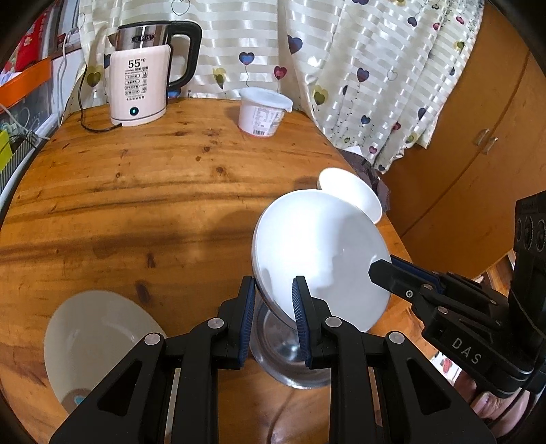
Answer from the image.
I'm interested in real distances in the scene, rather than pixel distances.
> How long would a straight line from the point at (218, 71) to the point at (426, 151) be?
~94.1 cm
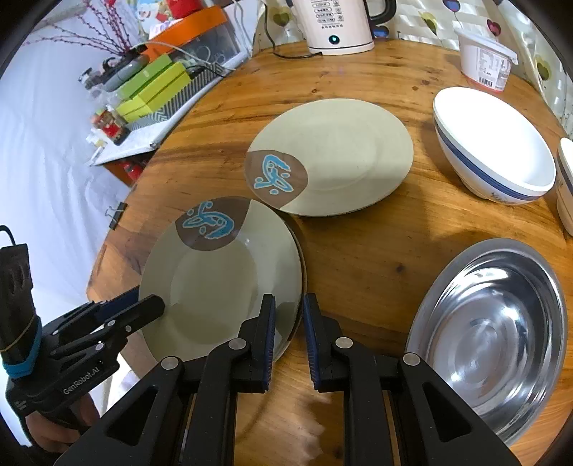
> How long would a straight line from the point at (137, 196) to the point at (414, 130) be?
~38.6 cm
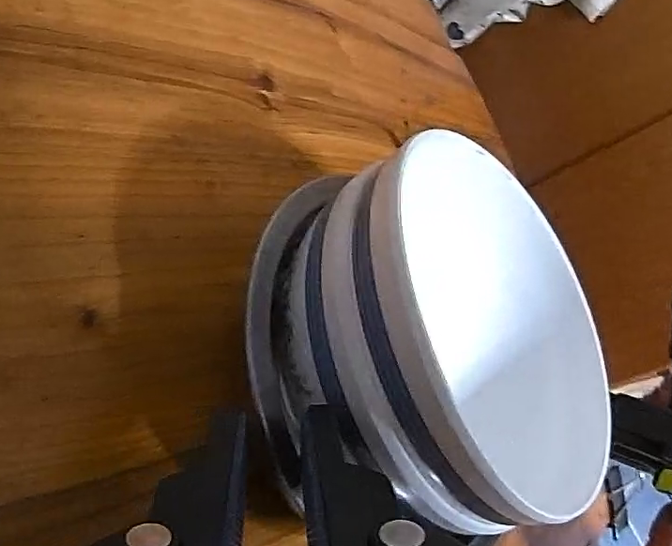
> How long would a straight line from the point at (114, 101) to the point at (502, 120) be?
~100.0 cm
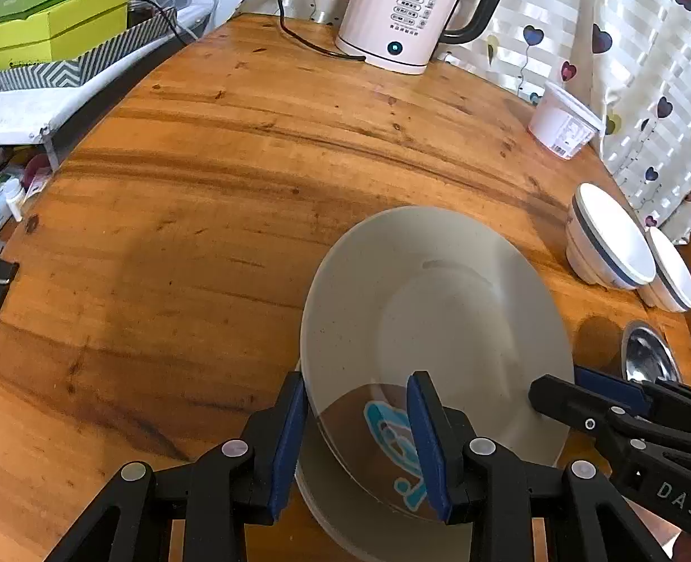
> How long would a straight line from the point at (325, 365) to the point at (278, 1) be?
~60.9 cm
